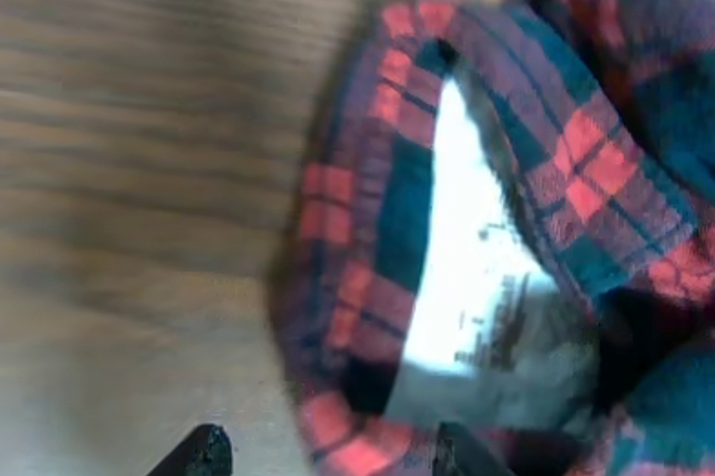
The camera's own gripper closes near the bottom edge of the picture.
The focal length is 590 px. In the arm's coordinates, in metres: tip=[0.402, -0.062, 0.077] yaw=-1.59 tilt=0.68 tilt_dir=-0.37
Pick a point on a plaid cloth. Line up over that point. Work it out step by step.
Plaid cloth: pixel (701, 135)
Spot straight below the gripper: (238, 406)
Offset right in the image ≈ 0.114 m
Offset up in the image ≈ 0.073 m
Image right, in the arm's axes = (cos(yaw), sin(yaw)) = (cos(-1.59), sin(-1.59)) = (-0.019, -1.000)
Image up, in the arm's axes = (-sin(yaw), cos(yaw)) = (1.000, -0.019)
Move = offset right * image right + offset up * image up = 0.114 * (-0.019, -1.000) + 0.073 * (1.000, -0.019) = (0.071, -0.115) m
Goal = tip + move = (0.402, -0.062) + (0.071, -0.115) = (0.473, -0.177) m
Distance to move = sqrt(0.071^2 + (-0.115)^2) = 0.135 m
Already lined up (within 0.02 m)? 0.135 >= 0.02, so no
